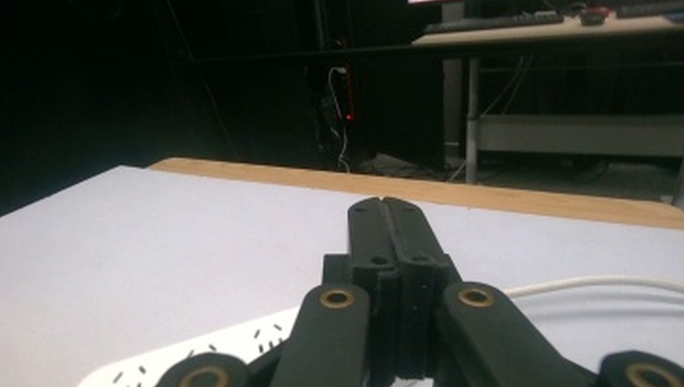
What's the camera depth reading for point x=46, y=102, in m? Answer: 1.25
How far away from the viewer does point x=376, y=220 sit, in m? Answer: 0.10
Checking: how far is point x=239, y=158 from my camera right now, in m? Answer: 1.84
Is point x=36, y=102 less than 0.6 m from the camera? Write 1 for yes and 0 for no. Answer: 0
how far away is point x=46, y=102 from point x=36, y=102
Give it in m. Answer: 0.03
